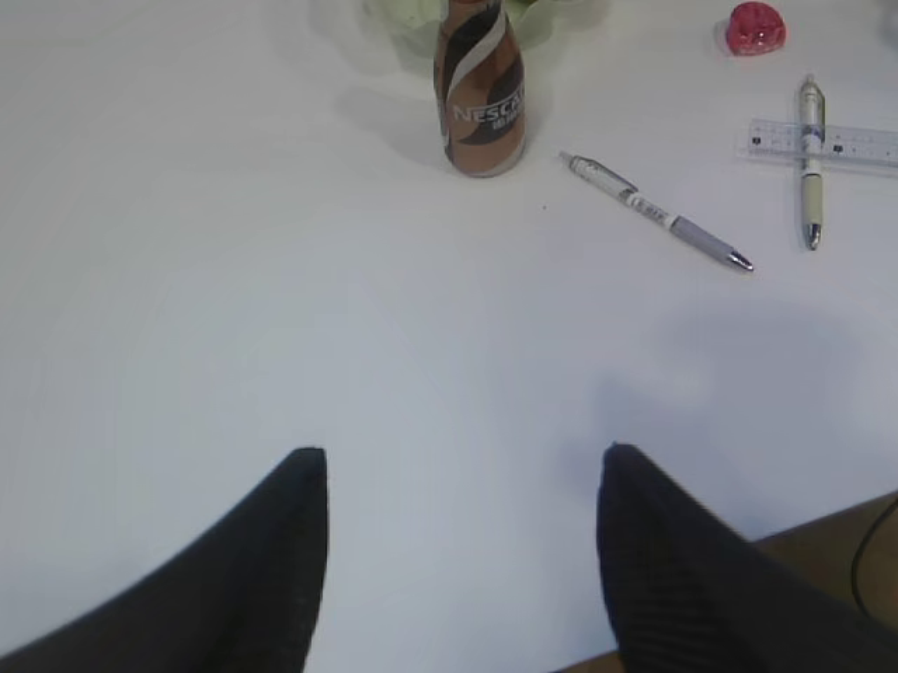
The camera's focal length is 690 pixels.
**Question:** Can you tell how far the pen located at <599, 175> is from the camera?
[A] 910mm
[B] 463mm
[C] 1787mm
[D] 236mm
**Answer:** B

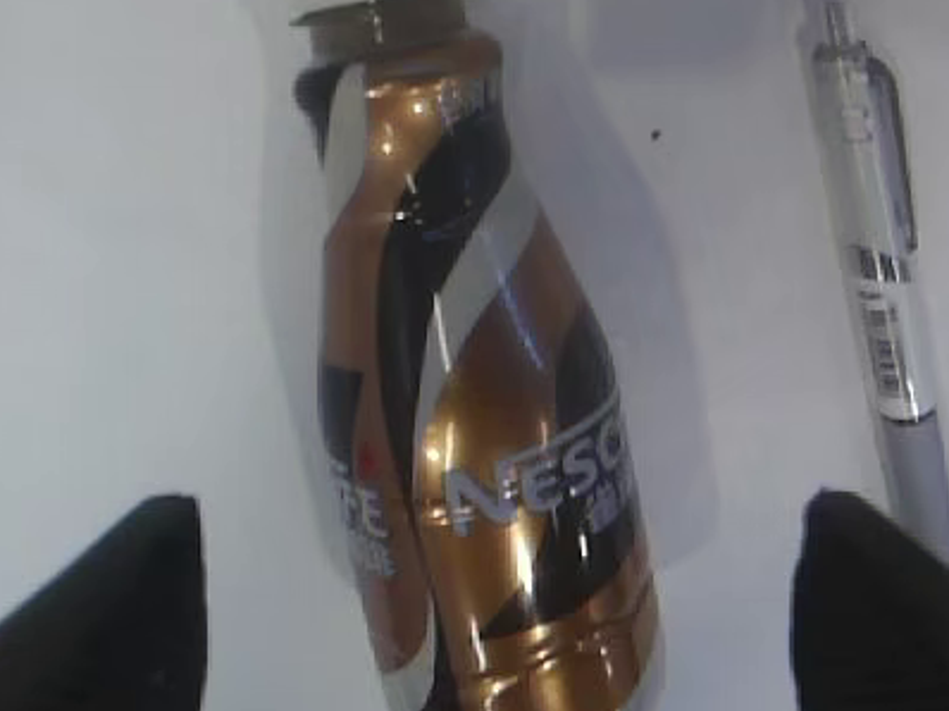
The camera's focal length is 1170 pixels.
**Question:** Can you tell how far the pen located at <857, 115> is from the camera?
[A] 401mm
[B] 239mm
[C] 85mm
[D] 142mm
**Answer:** B

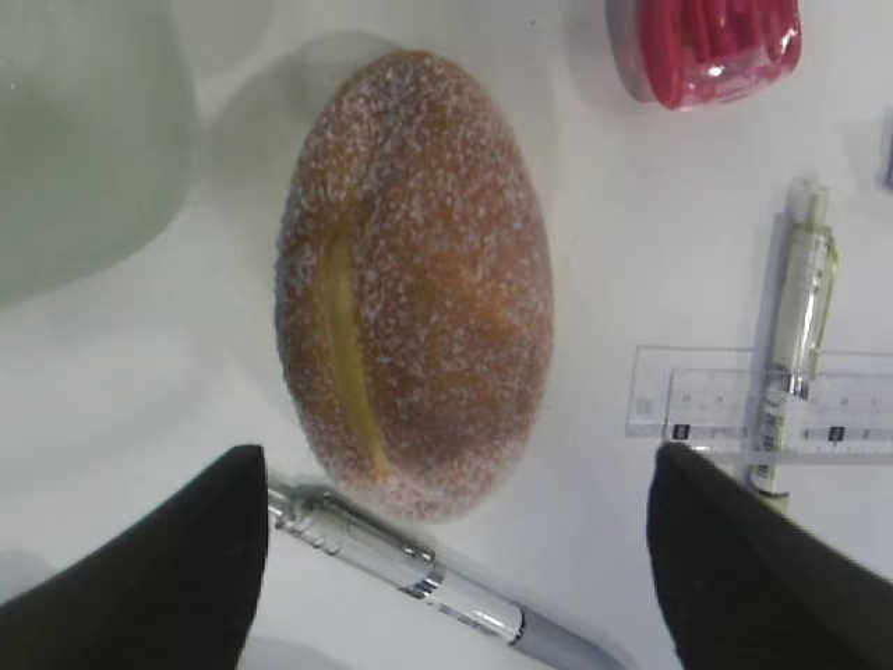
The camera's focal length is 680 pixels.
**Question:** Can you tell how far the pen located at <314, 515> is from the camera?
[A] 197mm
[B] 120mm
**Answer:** A

